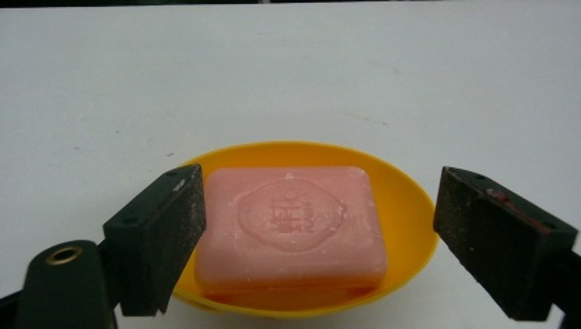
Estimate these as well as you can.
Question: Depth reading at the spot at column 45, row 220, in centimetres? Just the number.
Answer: 17.0

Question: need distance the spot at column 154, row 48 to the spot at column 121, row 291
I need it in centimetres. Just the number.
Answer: 25.2

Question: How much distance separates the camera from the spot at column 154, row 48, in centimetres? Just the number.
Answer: 26.4

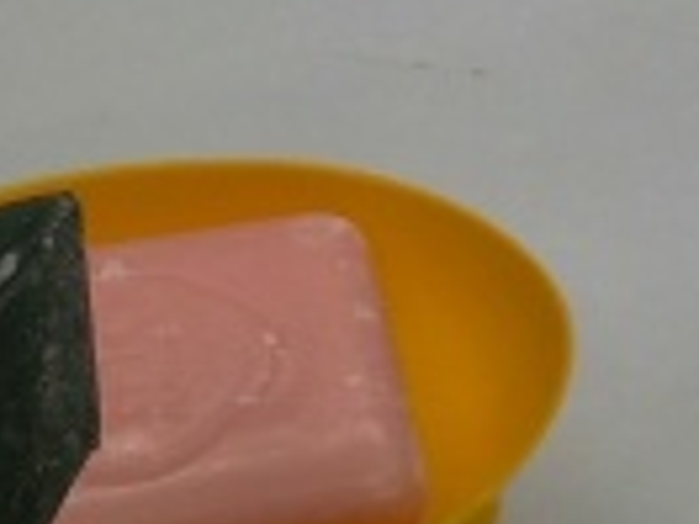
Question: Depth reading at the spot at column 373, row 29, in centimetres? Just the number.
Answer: 28.1

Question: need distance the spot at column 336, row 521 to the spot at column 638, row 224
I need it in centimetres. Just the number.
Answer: 12.1

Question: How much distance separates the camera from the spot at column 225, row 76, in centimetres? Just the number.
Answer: 27.1

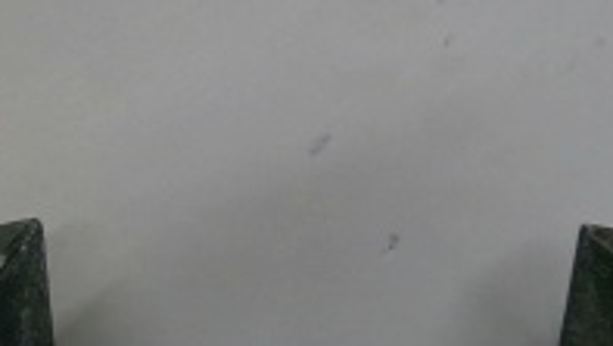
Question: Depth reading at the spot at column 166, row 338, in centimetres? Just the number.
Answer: 10.0

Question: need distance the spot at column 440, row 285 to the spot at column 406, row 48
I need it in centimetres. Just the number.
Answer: 5.0

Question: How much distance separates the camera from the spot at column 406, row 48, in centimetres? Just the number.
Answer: 13.6

